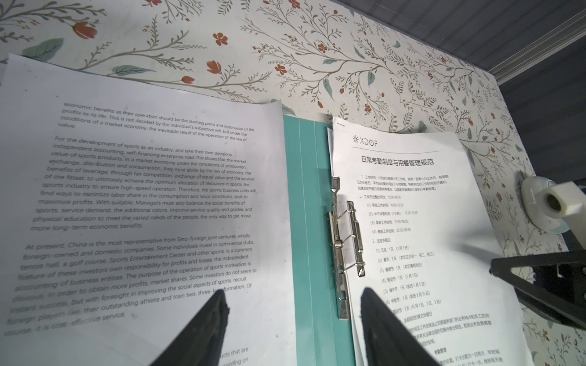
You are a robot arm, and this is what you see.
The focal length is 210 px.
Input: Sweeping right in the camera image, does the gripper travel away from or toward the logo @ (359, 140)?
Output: toward
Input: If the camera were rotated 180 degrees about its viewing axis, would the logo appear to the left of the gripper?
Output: yes
